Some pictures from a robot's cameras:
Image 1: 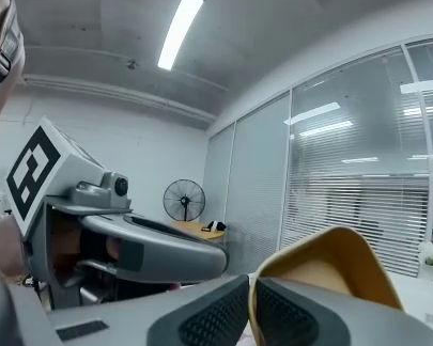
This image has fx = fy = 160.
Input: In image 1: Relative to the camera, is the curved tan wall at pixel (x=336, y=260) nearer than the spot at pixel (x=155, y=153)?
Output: yes
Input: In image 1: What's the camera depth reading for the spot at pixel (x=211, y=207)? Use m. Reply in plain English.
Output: Seen from the camera, the spot at pixel (x=211, y=207) lies at a depth of 2.72 m.
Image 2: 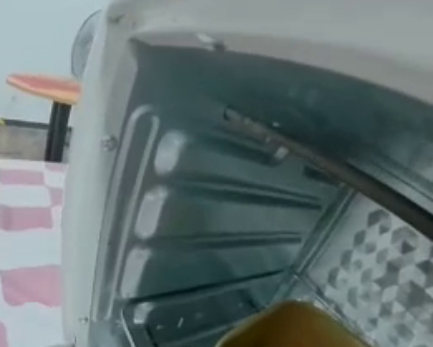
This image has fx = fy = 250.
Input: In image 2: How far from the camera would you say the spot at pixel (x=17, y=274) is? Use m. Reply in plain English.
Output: The spot at pixel (x=17, y=274) lies at roughly 0.22 m from the camera.
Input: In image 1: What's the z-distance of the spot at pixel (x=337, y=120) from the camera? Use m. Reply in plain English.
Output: The range from the camera to the spot at pixel (x=337, y=120) is 0.98 m.
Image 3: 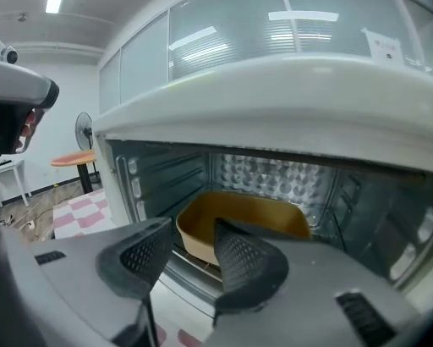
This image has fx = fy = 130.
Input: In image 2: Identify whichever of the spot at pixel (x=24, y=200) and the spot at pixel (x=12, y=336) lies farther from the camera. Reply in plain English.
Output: Given the spot at pixel (x=24, y=200) and the spot at pixel (x=12, y=336), the farther one from the lens is the spot at pixel (x=24, y=200).
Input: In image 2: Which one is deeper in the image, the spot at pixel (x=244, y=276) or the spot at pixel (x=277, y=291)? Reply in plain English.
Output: Of the spot at pixel (x=277, y=291) and the spot at pixel (x=244, y=276), the one farther from the camera is the spot at pixel (x=277, y=291).
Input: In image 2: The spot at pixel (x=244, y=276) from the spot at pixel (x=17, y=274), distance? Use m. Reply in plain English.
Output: The spot at pixel (x=244, y=276) and the spot at pixel (x=17, y=274) sit about 0.25 m from each other.
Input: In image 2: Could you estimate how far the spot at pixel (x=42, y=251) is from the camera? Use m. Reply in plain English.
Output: The camera is separated from the spot at pixel (x=42, y=251) by 0.27 m.
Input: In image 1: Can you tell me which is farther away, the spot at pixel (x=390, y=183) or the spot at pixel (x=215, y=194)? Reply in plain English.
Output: In terms of distance to the camera, between the spot at pixel (x=390, y=183) and the spot at pixel (x=215, y=194) the larger belongs to the spot at pixel (x=215, y=194).
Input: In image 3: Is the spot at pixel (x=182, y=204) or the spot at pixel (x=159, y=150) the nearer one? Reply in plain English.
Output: Of the spot at pixel (x=182, y=204) and the spot at pixel (x=159, y=150), the camera is closer to the spot at pixel (x=159, y=150).
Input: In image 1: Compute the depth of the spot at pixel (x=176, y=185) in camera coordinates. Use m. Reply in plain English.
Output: The spot at pixel (x=176, y=185) is at a depth of 3.09 m.
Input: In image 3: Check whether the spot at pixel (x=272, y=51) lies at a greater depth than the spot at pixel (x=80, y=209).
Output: yes
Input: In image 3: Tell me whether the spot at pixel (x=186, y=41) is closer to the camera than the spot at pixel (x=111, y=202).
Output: no
